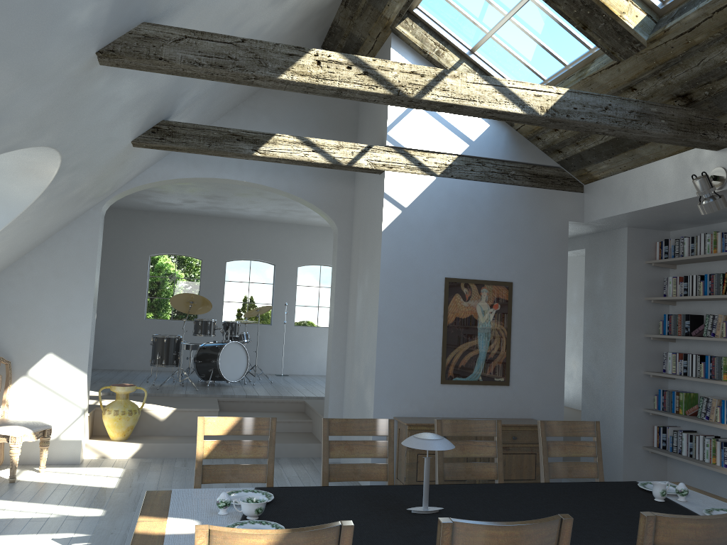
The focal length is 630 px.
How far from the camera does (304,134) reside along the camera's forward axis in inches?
287

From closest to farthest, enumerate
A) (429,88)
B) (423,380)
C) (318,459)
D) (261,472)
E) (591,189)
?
(261,472) → (429,88) → (423,380) → (591,189) → (318,459)

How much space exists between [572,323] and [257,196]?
519 centimetres

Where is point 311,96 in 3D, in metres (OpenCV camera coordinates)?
(-0.61, -2.05, 7.33)

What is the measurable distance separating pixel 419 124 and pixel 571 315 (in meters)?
4.71

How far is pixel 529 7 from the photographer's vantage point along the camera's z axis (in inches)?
209

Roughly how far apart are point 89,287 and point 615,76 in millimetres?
5412

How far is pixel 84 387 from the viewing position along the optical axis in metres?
6.53

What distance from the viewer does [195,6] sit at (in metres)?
4.06

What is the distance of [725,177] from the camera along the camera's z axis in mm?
4869

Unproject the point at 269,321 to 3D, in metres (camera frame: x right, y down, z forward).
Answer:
(-1.83, 0.95, 12.27)

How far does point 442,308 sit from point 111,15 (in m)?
3.93

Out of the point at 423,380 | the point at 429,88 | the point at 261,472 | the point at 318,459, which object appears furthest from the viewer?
the point at 318,459

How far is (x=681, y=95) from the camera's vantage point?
4.78m

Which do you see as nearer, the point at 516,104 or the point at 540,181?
the point at 516,104

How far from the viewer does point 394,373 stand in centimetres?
605

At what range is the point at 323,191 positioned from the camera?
23.9ft

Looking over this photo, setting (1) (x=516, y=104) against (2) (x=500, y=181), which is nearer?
(1) (x=516, y=104)

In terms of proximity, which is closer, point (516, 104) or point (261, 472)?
point (261, 472)

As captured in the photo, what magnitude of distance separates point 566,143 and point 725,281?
1973 millimetres

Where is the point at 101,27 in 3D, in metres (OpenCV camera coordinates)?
(-1.45, -1.35, 3.47)

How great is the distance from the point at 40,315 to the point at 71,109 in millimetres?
3100

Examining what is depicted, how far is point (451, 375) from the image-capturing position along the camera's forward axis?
6.19m
